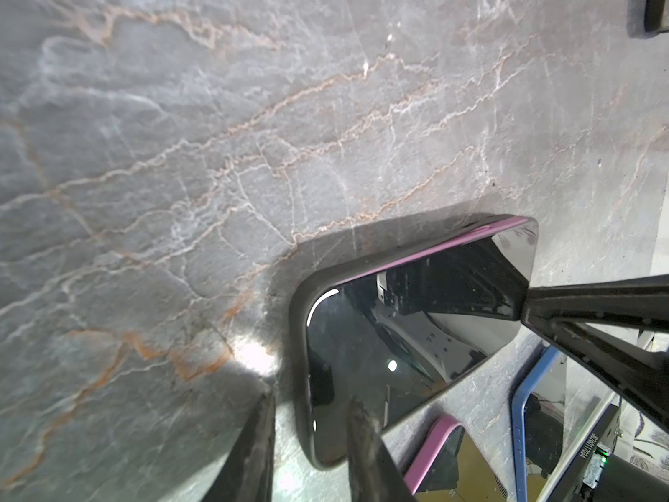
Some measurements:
Relative to where the jaws point in the wrist view, the dark phone case at (300, 347) is 19 mm up.
The axial distance from the jaws to the dark phone case at (300, 347) is 8 mm.
